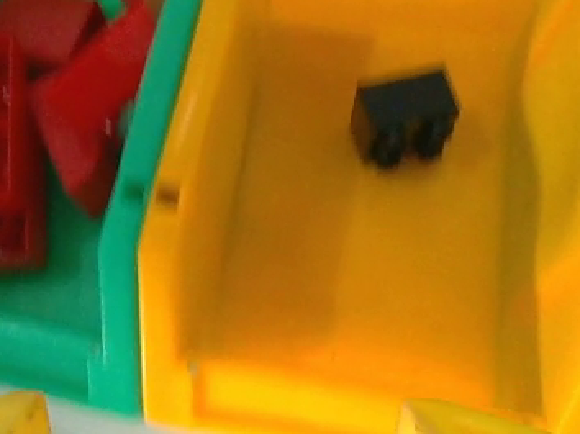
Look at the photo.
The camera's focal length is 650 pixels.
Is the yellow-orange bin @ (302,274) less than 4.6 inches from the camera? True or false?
False
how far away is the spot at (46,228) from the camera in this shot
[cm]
23.7
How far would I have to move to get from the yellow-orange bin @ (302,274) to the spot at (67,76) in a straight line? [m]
0.107
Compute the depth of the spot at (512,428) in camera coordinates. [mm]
83
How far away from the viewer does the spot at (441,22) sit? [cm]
25.7
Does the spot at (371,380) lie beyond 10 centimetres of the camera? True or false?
True
